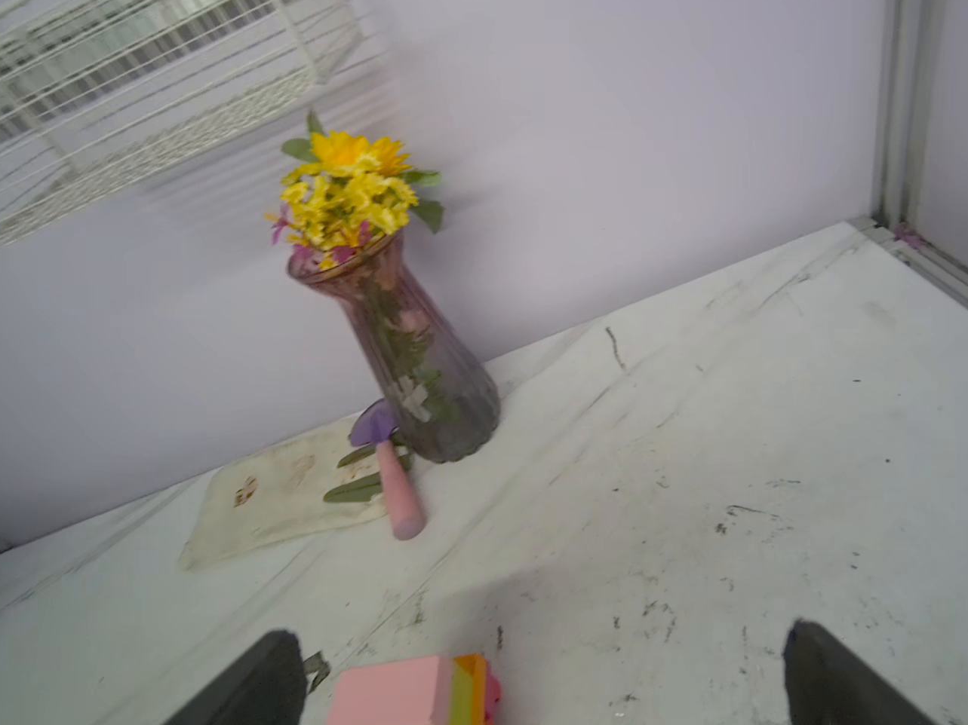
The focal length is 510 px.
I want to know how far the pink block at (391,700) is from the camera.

251 mm

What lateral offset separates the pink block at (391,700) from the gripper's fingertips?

left: 69 mm

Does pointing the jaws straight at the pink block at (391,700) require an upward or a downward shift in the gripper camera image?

down

